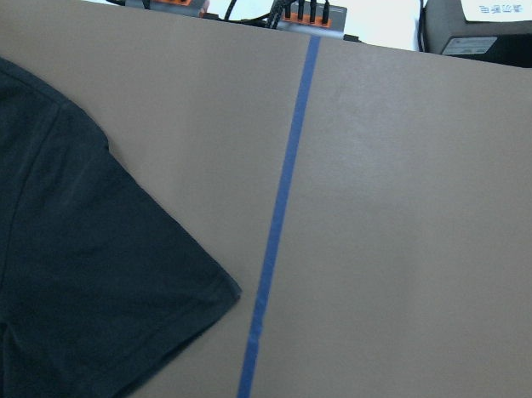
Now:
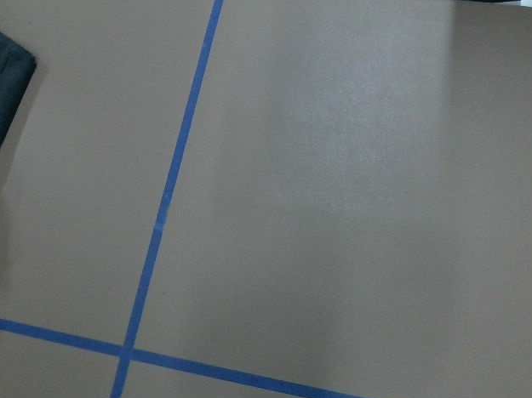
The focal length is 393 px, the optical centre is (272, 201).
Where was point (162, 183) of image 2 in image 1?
[253, 282]
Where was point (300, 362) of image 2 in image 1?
out of view
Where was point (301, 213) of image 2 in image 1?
[424, 327]
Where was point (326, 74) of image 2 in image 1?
[442, 155]
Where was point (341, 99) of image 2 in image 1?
[462, 186]
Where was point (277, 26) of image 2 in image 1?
[381, 95]
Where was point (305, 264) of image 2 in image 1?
[431, 391]
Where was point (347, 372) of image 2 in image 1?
out of view
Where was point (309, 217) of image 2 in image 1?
[433, 331]
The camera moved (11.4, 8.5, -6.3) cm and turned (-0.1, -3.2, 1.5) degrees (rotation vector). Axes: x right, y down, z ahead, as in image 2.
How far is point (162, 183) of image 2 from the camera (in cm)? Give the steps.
In image 1: (253, 282)
Lens distortion: small
With the camera's turn undone = (253, 282) rotated by (0.1, 3.2, -1.5) degrees = (277, 281)
Parallax in x = 277 - 162 = 115 px
Pixels from centre = 277 - 272 = 5 px
Depth = (focal length * move right - pixels from centre * move ahead) / parallax = (393 * 11.4 - 5 * (-6.3)) / 115 = (4480.2 - (-31.5)) / 115 = 4511.7 / 115 = 39.2 cm
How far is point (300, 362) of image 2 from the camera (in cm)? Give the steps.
In image 1: out of view, so can't triangulate
Depth ~ 33.9 cm
